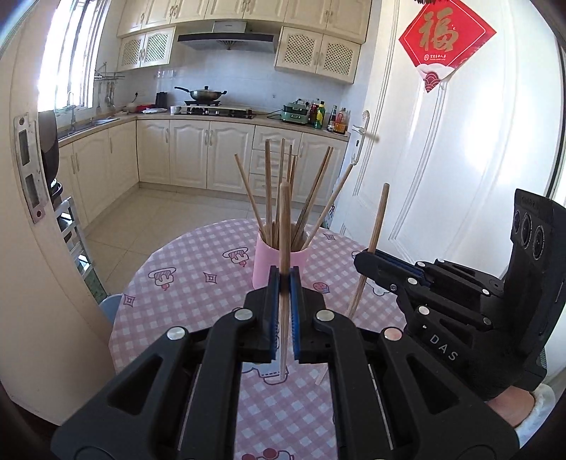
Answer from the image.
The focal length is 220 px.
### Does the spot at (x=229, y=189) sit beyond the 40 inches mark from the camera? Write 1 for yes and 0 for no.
1

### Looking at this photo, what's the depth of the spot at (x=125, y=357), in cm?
roughly 18.7 centimeters

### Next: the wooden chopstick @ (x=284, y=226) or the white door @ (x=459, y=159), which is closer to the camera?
the wooden chopstick

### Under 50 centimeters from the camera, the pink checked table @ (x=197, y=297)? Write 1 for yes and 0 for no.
1

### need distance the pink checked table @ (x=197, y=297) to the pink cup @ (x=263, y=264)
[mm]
roughly 123 millimeters

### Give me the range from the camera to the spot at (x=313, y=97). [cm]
roughly 203.2 centimeters

